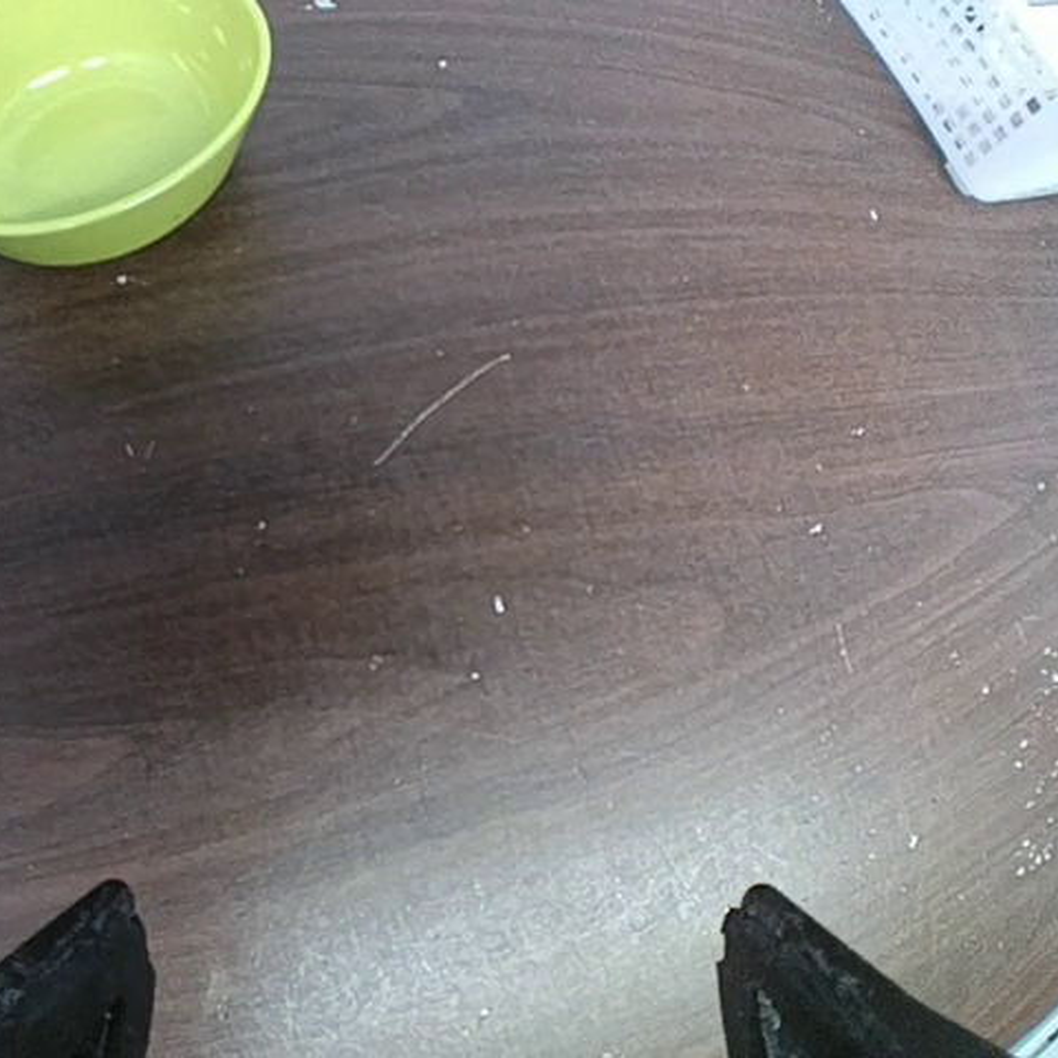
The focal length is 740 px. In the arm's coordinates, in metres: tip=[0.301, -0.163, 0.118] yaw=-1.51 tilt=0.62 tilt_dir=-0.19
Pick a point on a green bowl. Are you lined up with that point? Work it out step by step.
Green bowl: at (60, 131)
Where the gripper would land if lowered straight down: (366, 807)
Gap right in the image ≈ -0.110 m
Gap up in the image ≈ 0.207 m
Image right, in the arm's axes = (cos(yaw), sin(yaw)) = (cos(-1.51), sin(-1.51)) = (0.061, -0.998)
Image up, in the arm's axes = (-sin(yaw), cos(yaw)) = (0.998, 0.061)
Move = gap right × image right + gap up × image up = -0.110 × (0.061, -0.998) + 0.207 × (0.998, 0.061) = (0.200, 0.122) m
New position = tip + move = (0.301, -0.163) + (0.200, 0.122) = (0.501, -0.041) m
Distance to move = √(0.200² + 0.122²) = 0.234 m
Lined up (within 0.02 m)? 0.234 ≥ 0.02, so no
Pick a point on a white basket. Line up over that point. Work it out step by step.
White basket: at (986, 67)
Where the gripper would land if lowered straight down: (366, 807)
Gap right in the image ≈ 0.262 m
Gap up in the image ≈ 0.294 m
Image right, in the arm's axes = (cos(yaw), sin(yaw)) = (cos(-1.51), sin(-1.51)) = (0.061, -0.998)
Image up, in the arm's axes = (-sin(yaw), cos(yaw)) = (0.998, 0.061)
Move = gap right × image right + gap up × image up = 0.262 × (0.061, -0.998) + 0.294 × (0.998, 0.061) = (0.309, -0.244) m
New position = tip + move = (0.301, -0.163) + (0.309, -0.244) = (0.610, -0.407) m
Distance to move = √(0.309² + (-0.244)²) = 0.394 m
Lined up already (within 0.02 m)? 0.394 ≥ 0.02, so no
